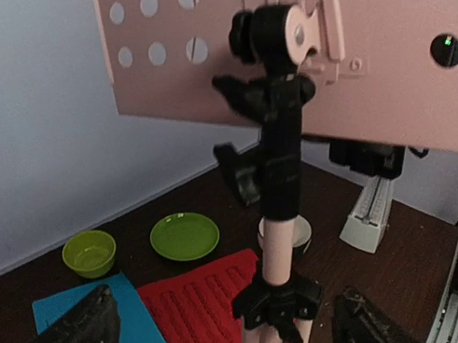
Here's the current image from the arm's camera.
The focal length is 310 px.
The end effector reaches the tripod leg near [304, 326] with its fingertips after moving 0.055 m right, 0.108 m down and 0.056 m forward.
